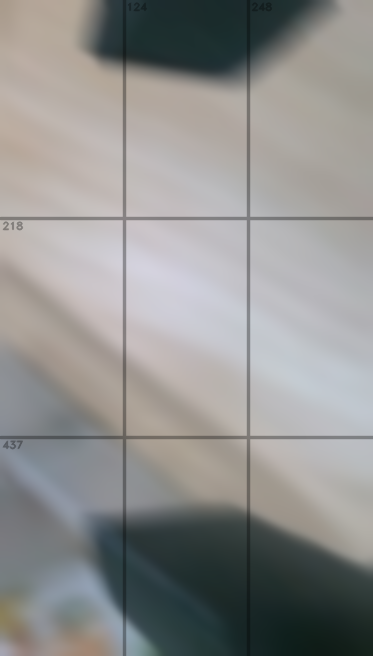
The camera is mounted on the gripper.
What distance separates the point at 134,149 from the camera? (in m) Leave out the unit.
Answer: 0.223
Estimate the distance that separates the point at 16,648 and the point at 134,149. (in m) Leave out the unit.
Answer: 0.172
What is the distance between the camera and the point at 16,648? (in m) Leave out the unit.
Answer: 0.219
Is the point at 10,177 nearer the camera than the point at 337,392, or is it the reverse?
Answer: point at 337,392
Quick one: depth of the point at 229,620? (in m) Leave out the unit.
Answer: 0.072
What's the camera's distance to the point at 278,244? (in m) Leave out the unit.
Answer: 0.201
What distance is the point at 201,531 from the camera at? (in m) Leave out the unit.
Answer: 0.099
